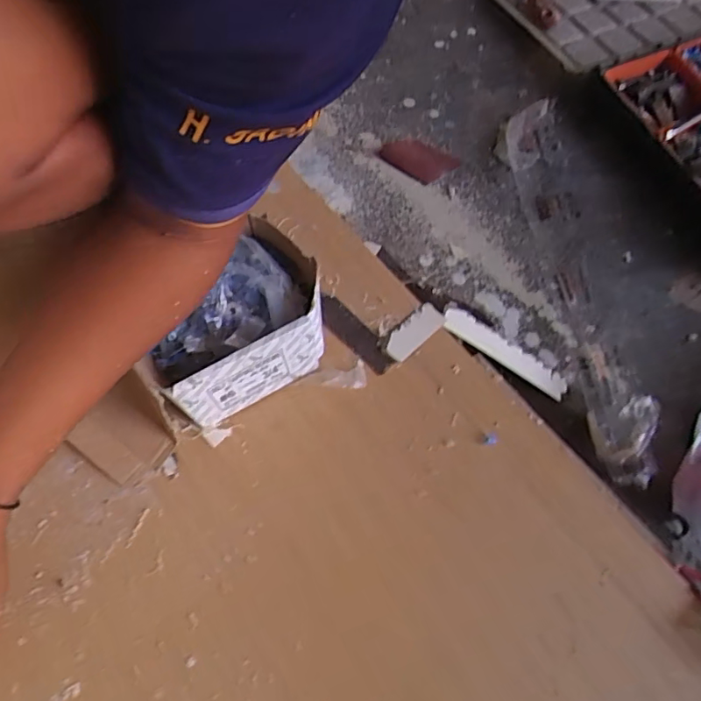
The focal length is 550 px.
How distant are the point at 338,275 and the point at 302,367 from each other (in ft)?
0.370

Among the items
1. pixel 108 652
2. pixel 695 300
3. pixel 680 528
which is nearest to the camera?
pixel 108 652

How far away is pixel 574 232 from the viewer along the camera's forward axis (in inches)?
25.83

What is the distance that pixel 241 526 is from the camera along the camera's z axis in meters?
0.445

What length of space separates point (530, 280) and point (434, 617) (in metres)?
0.379

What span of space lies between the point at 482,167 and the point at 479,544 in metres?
0.463

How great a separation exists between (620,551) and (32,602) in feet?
1.526

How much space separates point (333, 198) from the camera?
2.170 ft

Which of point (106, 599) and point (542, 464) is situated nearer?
point (106, 599)

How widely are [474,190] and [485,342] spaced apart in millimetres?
234

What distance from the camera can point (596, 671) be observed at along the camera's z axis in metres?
0.410

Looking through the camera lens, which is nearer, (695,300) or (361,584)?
(361,584)

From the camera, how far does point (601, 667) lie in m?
0.411

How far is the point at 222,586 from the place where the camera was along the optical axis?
1.398 feet

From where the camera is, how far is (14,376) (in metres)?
0.340

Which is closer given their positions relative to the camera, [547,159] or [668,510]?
[668,510]

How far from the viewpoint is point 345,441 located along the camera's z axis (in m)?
0.469

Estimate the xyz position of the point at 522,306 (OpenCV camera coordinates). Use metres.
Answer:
(0.192, -0.049, 0.611)

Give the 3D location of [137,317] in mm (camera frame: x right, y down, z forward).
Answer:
(-133, -20, 342)

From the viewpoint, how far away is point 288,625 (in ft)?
1.367

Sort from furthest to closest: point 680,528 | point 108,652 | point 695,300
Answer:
point 695,300, point 680,528, point 108,652

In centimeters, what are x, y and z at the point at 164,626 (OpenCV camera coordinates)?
(-14.1, 20.9, 41.5)

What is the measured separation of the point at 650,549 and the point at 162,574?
1.297 feet
